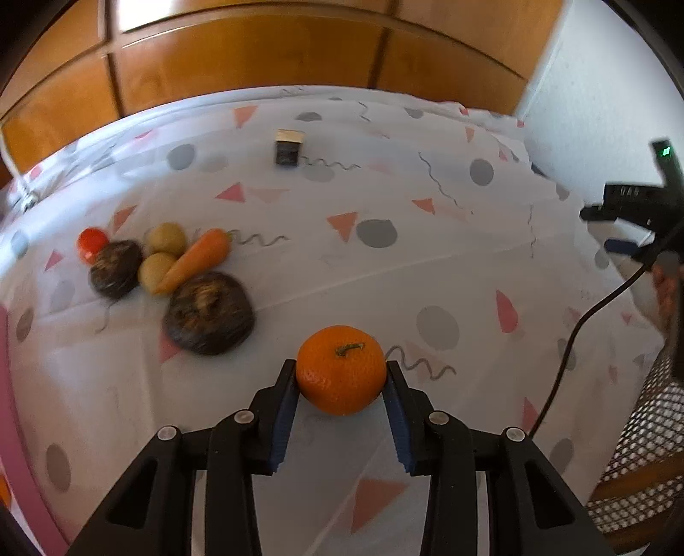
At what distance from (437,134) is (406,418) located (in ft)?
1.129

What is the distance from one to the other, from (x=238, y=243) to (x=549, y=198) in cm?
34.9

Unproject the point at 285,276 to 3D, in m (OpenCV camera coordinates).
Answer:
(-0.033, -0.013, 0.158)

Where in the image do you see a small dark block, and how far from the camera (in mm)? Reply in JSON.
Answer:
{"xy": [289, 148], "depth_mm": 196}

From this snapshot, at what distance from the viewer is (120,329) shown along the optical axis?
0.118m

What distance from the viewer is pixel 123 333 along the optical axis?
0.385ft

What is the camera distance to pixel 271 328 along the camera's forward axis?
0.457ft

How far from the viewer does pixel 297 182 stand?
0.207m

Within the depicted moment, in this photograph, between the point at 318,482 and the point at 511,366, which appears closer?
the point at 318,482

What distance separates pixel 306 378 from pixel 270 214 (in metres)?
0.132

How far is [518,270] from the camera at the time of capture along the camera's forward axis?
20.0cm

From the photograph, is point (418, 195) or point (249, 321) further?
point (418, 195)

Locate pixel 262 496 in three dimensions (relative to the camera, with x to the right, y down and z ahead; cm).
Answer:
(-3.6, 9.2, 9.3)

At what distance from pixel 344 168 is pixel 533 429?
269mm

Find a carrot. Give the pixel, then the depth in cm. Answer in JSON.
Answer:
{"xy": [198, 260], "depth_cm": 13.3}

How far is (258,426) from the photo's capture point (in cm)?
7.2

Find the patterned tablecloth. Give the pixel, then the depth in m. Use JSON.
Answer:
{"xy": [385, 274], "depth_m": 0.170}

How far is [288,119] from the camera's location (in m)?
0.227

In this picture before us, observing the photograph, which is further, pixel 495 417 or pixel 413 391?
pixel 495 417

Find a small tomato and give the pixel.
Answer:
(91, 244)

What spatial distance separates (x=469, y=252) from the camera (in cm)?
19.7
